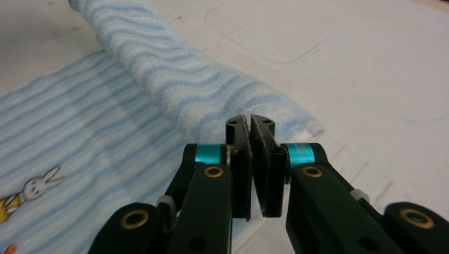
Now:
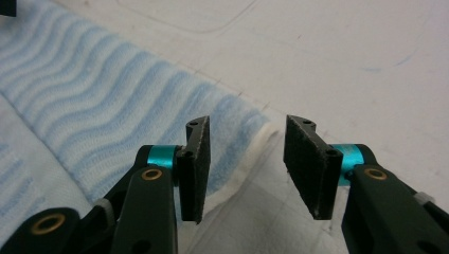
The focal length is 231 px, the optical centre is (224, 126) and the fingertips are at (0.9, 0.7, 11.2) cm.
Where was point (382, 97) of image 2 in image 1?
[415, 145]
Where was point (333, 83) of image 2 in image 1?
[377, 125]
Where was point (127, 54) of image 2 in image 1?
[216, 70]
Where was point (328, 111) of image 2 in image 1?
[371, 147]
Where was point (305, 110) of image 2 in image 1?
[353, 142]
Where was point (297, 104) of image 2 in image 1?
[347, 136]
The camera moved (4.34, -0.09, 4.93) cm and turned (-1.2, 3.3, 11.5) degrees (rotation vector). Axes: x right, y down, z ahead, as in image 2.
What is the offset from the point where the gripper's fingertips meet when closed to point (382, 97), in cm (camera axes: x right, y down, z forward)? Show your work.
Match in image 1: (415, 145)
Lens distortion: small, but the parallax is too slight for a reliable depth
Estimated depth ≈ 14.0 cm
Right of the camera = (x − centre x) × depth ÷ focal length = (382 − 224) × 14.0 ÷ 231 = 9.6 cm
Down from the camera = (y − centre y) × depth ÷ focal length = (97 − 126) × 14.0 ÷ 231 = -1.8 cm
Offset = (right, down, depth) − fingertips = (9.6, -1.8, 14.0) − (0.9, 0.7, 11.2) = (8.7, -2.5, 2.8) cm
Between the fingers? no
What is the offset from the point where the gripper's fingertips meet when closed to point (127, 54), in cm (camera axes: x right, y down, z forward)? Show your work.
Match in image 1: (216, 70)
Lens distortion: small
Corrected for the turn = (216, 70) rotated by (1.2, -3.3, -11.5) degrees = (191, 69)
Parallax in x = 191 − 127 = 64 px
Pixels from centre = 191 − 224 = -33 px
Depth = (focal length × move right − pixels from centre × move ahead) ÷ parallax = (231 × 4.34 − (-33) × 4.93) ÷ 64 = (1002.54 − (-162.69)) ÷ 64 = 1165.23 ÷ 64 = 18.2 cm
Right of the camera = (x − centre x) × depth ÷ focal length = (127 − 224) × 18.2 ÷ 231 = -7.6 cm
Down from the camera = (y − centre y) × depth ÷ focal length = (54 − 126) × 18.2 ÷ 231 = -5.7 cm
Offset = (right, down, depth) − fingertips = (-7.6, -5.7, 18.2) − (0.9, 0.7, 11.2) = (-8.5, -6.4, 7.0) cm
Between the fingers? no
